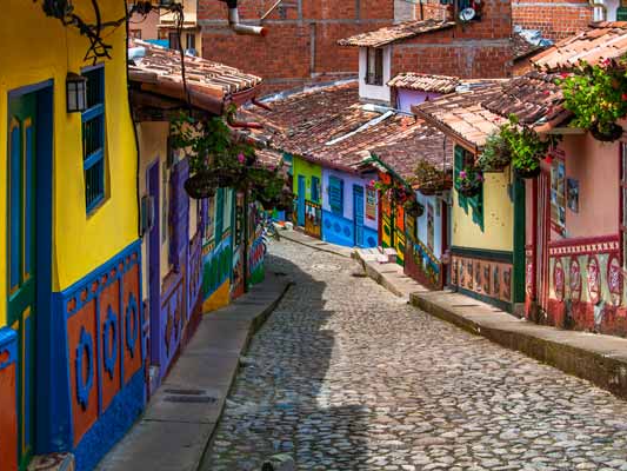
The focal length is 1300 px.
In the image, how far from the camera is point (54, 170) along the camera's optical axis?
23.4 feet

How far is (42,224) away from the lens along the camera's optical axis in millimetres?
7036

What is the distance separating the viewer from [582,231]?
14750mm

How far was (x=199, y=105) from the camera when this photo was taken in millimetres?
10519

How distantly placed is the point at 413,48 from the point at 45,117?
3274 centimetres

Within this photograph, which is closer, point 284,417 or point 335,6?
point 284,417

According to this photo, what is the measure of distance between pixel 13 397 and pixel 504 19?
3519cm

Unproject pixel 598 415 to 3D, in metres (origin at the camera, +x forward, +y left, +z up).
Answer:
(10.18, -2.22, -1.40)

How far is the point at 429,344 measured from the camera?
51.1 ft

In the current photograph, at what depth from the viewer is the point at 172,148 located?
12.9 metres

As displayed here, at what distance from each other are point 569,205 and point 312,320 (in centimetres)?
528

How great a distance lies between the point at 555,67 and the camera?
1300 centimetres

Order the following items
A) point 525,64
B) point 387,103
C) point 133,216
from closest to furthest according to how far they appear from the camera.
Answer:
point 133,216 → point 525,64 → point 387,103

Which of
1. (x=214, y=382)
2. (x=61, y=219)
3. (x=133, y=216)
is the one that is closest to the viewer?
(x=61, y=219)

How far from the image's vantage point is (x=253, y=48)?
46.4 metres

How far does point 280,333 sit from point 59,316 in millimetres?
10231

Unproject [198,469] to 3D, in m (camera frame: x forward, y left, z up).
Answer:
(8.66, 0.77, -1.55)

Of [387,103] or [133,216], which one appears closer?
[133,216]

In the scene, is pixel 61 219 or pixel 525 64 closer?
pixel 61 219

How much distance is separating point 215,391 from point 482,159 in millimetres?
6691

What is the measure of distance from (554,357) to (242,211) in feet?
40.1

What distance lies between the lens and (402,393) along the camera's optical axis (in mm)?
11746

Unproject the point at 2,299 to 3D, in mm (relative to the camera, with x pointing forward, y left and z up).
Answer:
(6028, 1440, -297)
